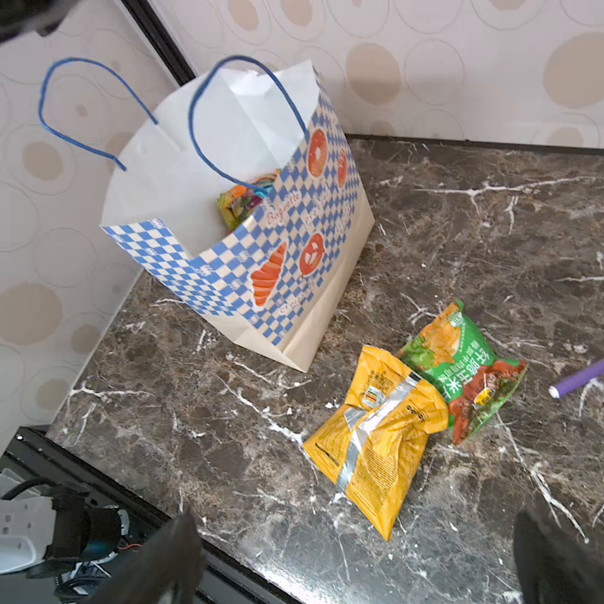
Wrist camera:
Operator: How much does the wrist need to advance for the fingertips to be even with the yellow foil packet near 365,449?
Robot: Roughly 264 millimetres ahead of the tips.
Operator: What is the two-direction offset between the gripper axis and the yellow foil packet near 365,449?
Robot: It's 7 millimetres right and 231 millimetres down.
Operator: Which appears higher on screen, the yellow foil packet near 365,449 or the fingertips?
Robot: The yellow foil packet near 365,449 is higher in the photo.
